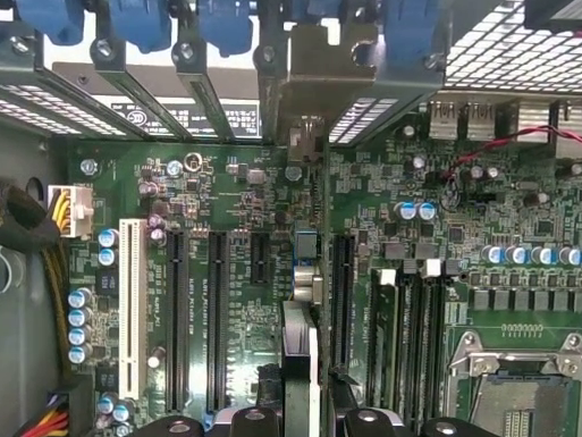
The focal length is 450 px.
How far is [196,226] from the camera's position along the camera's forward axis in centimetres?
22.1

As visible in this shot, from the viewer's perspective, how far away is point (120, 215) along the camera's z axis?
218 millimetres

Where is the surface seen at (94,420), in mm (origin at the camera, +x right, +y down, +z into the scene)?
(-97, 99, 212)

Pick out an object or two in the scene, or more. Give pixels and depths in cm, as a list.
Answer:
- green motherboard (489, 213): 22.8 cm

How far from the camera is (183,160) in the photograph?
0.221 meters

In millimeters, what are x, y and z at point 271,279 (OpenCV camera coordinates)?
(-10, 31, 223)

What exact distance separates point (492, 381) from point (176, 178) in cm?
19.2

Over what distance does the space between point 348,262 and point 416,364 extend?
64 mm

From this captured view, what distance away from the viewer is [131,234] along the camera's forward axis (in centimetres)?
20.9

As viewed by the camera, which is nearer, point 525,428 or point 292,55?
point 292,55

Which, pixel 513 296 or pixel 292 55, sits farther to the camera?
pixel 513 296

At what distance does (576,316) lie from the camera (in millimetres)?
231

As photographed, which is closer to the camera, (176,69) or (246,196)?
(176,69)

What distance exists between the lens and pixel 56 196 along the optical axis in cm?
19.3

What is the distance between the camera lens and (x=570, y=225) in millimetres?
230

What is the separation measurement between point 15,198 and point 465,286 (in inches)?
8.18

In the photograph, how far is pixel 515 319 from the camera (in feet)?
0.750

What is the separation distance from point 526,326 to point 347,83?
180 millimetres
